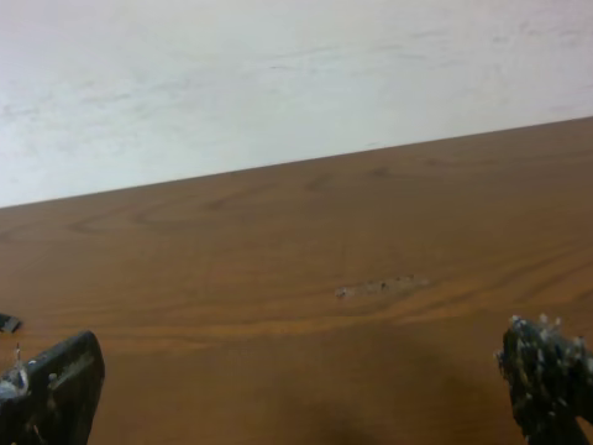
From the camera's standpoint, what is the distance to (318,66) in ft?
1.753

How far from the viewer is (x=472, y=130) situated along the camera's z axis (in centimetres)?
58.4

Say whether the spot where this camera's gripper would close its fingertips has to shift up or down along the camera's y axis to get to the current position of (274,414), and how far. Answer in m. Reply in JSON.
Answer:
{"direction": "down", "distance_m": 0.093}

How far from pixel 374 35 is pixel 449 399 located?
17.40 inches

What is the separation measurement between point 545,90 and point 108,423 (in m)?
0.645

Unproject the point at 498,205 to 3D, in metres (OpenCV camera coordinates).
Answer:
(0.216, -0.018, 0.430)

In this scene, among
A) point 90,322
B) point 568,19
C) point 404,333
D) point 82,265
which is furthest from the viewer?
point 568,19

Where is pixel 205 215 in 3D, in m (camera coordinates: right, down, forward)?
(-0.116, -0.009, 0.511)

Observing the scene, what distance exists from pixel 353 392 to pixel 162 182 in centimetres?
46.0

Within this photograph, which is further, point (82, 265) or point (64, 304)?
point (82, 265)

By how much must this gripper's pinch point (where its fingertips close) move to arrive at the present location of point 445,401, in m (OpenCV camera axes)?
(0.096, 0.079, 0.160)

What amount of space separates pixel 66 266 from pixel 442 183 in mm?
458

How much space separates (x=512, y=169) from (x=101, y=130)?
1.818 feet

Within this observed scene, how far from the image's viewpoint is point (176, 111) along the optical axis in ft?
1.837

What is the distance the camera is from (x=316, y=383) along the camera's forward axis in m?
0.281

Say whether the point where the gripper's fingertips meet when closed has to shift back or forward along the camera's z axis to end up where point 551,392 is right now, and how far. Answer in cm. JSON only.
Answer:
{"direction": "back", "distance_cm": 1.7}

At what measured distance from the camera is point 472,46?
528mm

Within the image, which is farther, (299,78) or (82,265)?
(299,78)

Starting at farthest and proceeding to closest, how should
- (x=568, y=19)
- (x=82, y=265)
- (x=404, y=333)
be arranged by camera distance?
1. (x=568, y=19)
2. (x=82, y=265)
3. (x=404, y=333)

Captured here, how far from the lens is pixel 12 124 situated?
56.5cm

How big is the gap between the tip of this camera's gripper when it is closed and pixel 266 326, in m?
0.246

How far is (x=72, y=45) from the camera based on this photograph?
0.515m

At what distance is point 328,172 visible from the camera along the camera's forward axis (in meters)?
0.561

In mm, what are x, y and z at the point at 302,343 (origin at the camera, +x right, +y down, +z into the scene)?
(4, 94, 313)

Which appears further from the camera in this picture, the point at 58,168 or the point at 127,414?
the point at 58,168

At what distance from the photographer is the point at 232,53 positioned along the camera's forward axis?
52.4 cm

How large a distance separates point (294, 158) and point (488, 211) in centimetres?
28.2
